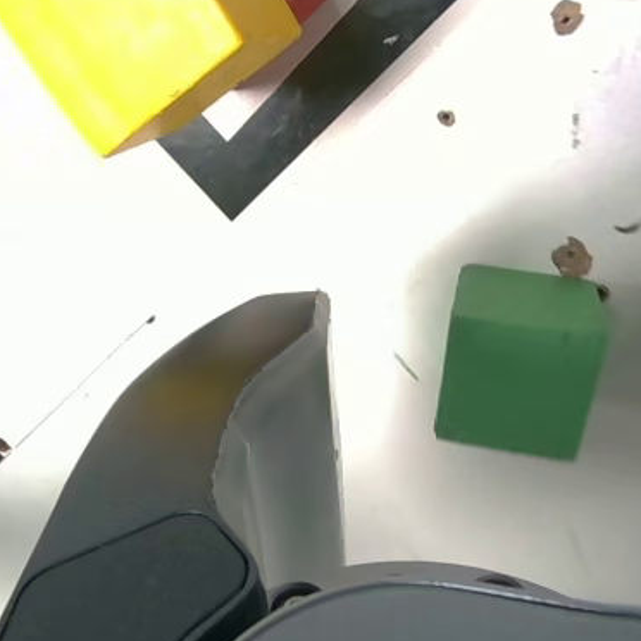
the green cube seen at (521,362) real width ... 39 mm
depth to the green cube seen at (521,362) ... 177 mm
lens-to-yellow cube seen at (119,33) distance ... 121 mm
